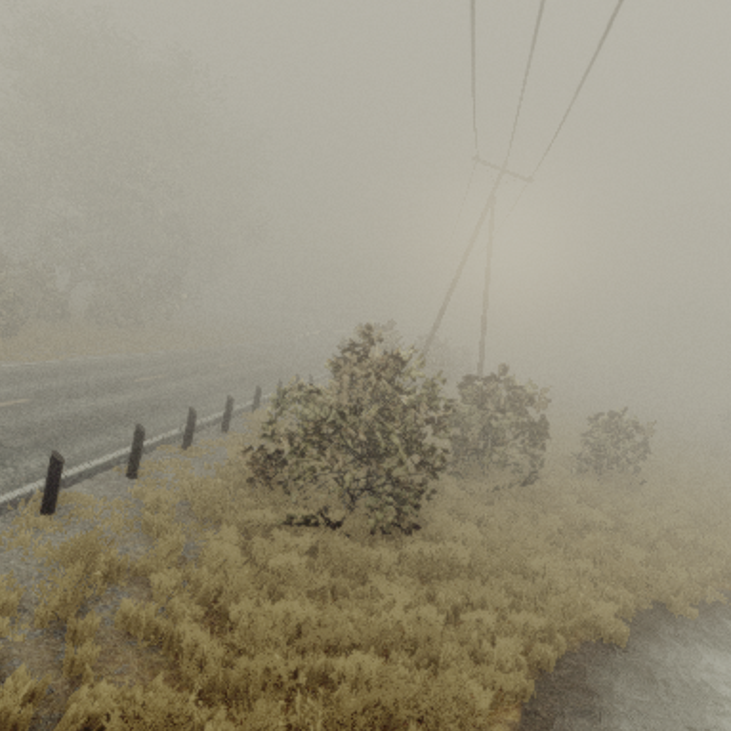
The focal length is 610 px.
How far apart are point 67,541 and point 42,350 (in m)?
19.0

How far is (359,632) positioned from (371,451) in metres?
3.87

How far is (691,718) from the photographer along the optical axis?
26.1 ft

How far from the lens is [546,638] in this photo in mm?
9088

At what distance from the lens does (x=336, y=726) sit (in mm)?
6258

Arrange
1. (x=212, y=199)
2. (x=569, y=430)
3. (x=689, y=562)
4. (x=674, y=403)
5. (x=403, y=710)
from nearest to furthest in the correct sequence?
(x=403, y=710) → (x=689, y=562) → (x=569, y=430) → (x=212, y=199) → (x=674, y=403)

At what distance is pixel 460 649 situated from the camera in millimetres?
7891

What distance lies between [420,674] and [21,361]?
20.4 m

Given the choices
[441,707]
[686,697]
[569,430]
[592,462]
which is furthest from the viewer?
[569,430]

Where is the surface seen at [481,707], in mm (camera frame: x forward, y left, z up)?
(6699, -1301, -3679)

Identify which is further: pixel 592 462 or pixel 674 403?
pixel 674 403

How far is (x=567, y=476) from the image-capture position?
19644 millimetres

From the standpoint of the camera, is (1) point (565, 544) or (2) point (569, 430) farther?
(2) point (569, 430)

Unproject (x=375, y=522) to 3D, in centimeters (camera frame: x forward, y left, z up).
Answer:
(1112, -24, -278)

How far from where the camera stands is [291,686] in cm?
680

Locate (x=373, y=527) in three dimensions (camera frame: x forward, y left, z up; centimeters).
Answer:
(1106, -21, -286)

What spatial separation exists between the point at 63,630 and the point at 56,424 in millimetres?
8257

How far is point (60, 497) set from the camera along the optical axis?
1092 centimetres

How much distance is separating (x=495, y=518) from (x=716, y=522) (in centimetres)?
669

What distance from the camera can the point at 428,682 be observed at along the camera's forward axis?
705 cm

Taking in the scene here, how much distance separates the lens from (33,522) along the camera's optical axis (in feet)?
32.2

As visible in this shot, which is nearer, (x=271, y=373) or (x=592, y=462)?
(x=592, y=462)
